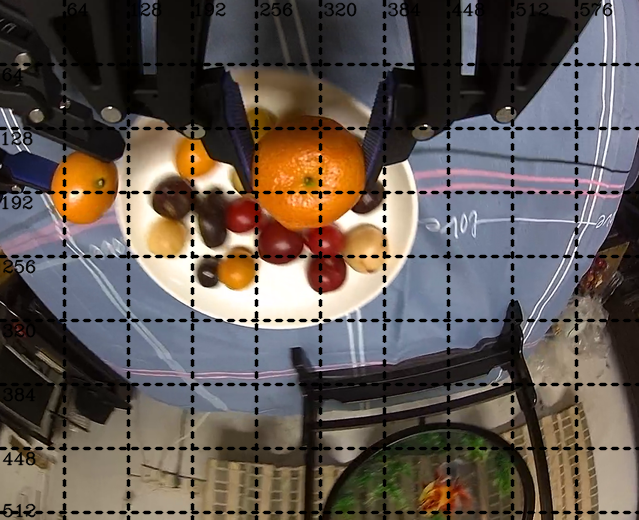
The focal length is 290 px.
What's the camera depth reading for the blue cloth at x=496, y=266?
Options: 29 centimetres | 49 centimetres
29 centimetres
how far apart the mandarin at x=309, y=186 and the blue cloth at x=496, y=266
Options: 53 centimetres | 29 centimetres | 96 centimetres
29 centimetres
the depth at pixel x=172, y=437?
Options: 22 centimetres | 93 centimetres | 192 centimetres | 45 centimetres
93 centimetres
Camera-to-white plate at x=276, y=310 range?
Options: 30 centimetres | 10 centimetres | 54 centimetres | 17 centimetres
30 centimetres
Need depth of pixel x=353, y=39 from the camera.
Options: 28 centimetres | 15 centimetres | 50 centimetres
15 centimetres
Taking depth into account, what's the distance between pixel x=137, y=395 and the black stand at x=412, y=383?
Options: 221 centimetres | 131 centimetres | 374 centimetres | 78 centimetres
131 centimetres
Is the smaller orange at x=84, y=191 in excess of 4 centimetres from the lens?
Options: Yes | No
Yes
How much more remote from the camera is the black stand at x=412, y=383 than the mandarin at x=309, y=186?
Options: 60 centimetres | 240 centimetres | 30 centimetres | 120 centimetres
30 centimetres
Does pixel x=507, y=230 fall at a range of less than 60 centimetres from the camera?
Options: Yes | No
Yes
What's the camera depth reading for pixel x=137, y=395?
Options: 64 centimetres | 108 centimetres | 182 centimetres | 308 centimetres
108 centimetres
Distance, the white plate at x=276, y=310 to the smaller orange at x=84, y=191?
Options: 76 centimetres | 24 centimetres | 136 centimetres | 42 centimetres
24 centimetres
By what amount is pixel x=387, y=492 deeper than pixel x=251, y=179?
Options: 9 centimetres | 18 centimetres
18 centimetres
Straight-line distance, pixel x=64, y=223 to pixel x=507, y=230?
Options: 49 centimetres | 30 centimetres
49 centimetres
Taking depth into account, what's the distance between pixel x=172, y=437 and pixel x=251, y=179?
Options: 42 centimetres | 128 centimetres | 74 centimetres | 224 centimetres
128 centimetres
